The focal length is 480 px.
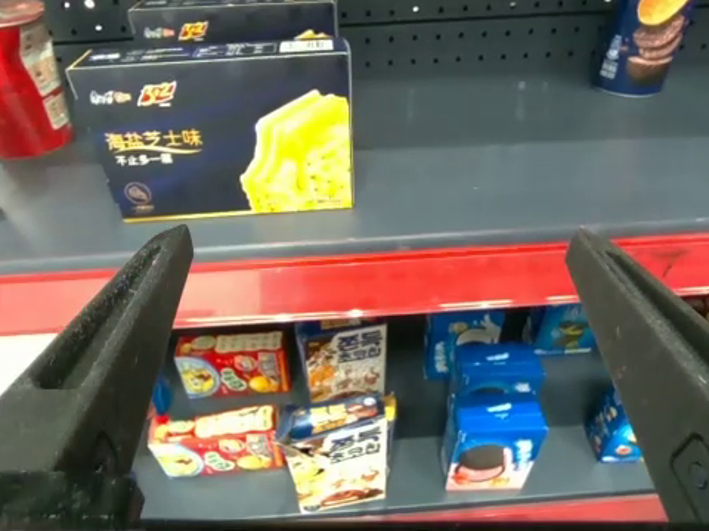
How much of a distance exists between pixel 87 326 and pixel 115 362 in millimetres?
11

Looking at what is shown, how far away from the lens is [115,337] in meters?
0.08

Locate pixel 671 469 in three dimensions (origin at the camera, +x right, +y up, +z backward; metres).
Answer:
(0.055, -0.036, -0.084)

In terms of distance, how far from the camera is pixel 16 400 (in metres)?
0.07

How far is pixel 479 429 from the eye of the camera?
0.50 m

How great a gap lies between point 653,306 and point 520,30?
48.3cm

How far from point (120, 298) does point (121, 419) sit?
2.4 centimetres

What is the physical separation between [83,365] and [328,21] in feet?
1.24

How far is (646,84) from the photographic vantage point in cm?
45.2

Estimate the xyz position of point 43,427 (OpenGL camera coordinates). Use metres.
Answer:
(-0.044, -0.023, -0.067)

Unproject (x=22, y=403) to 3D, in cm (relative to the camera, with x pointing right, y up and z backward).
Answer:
(-5.0, -2.1, -7.0)

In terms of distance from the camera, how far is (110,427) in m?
0.08

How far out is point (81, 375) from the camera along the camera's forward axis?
0.256 ft

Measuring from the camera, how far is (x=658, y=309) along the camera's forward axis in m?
0.10

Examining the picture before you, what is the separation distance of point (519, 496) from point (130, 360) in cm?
58.5

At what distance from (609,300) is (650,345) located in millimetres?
17

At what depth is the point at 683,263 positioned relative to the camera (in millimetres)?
314

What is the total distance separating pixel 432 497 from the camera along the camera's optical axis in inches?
21.83
